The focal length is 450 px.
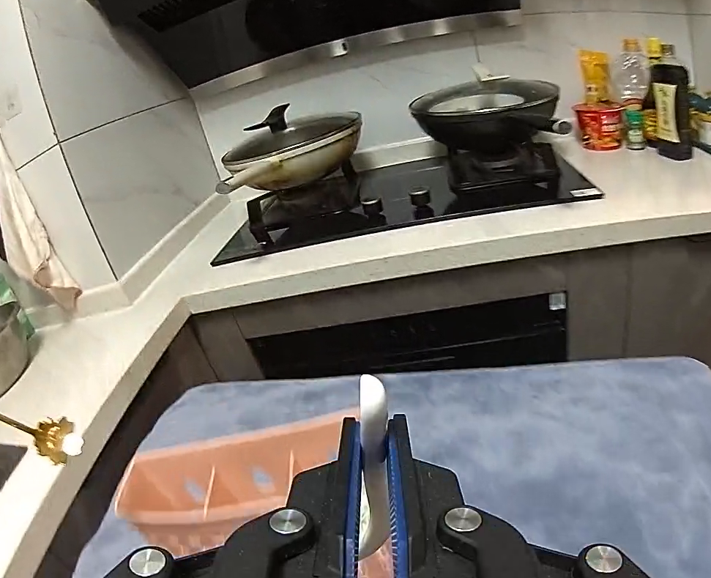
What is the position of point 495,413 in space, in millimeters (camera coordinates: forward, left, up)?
(433, -142, -125)

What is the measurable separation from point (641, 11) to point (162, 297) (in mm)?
1399

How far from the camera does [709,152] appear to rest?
0.825 m

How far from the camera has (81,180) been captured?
747 millimetres

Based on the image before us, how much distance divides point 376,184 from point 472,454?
0.784 m

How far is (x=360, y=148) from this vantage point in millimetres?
1224

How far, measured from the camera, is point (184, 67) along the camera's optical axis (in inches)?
41.07

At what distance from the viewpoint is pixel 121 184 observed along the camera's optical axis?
871 mm

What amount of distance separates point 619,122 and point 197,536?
1.155 metres

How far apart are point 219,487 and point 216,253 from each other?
28.32 inches

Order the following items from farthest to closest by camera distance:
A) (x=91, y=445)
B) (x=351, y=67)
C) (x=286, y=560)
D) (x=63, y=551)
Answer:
(x=351, y=67) → (x=91, y=445) → (x=63, y=551) → (x=286, y=560)

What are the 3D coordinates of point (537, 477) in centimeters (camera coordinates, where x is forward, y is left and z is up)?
(34.8, -15.8, -16.2)

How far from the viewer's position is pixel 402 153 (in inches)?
46.89

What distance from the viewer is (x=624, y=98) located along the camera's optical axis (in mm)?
964

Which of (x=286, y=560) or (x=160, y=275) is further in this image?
(x=160, y=275)

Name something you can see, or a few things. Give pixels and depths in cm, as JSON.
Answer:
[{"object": "pink perforated rack", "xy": [226, 480], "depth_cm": 31.0}]

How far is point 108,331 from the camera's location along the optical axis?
30.21 inches

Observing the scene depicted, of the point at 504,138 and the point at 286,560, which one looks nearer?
the point at 286,560
